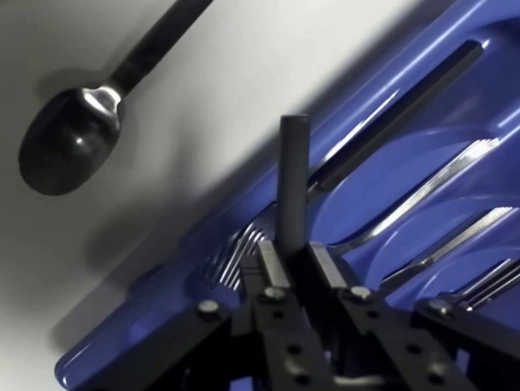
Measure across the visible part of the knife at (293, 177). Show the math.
Real span ≈ 5.0 cm
Edges: (291, 256), (295, 115)
Span in the image = √((295 − 291)² + (256 − 115)²) = 141 px
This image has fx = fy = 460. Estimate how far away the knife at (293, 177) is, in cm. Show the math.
Distance = focal length × real span / span in the image = 460 × 5.0 / 141 = 16.3 cm
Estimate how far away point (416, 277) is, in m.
0.345
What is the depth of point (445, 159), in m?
0.294
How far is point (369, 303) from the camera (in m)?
0.122
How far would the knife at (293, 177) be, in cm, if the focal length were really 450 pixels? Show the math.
Distance = focal length × real span / span in the image = 450 × 5.0 / 141 = 16.0 cm
